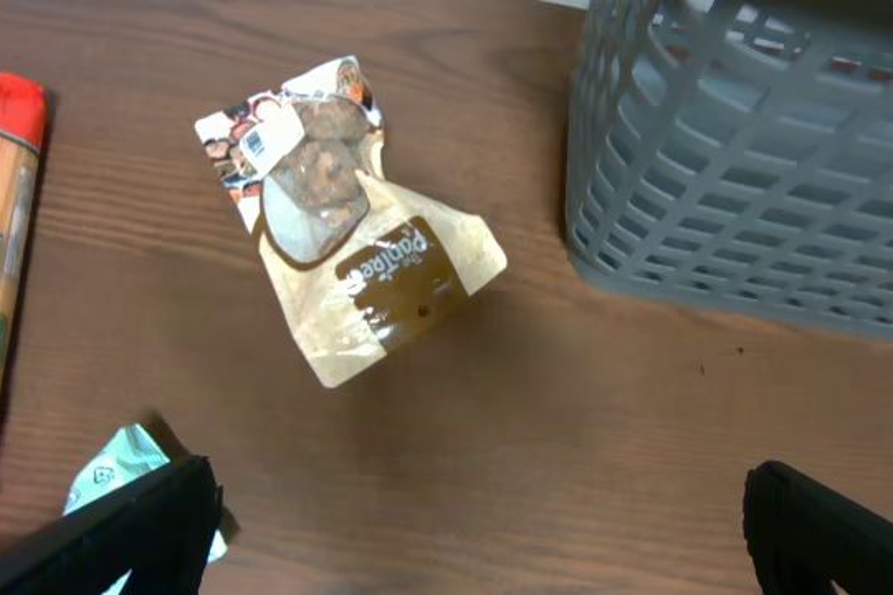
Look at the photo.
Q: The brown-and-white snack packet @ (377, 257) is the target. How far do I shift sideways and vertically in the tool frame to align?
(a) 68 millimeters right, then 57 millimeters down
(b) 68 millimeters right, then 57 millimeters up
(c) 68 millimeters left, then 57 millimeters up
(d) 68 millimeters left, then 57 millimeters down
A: d
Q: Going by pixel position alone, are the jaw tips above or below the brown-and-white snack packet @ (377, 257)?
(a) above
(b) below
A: b
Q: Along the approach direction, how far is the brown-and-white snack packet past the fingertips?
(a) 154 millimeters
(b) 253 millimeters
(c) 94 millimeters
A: b
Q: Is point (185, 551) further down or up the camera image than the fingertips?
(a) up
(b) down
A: b
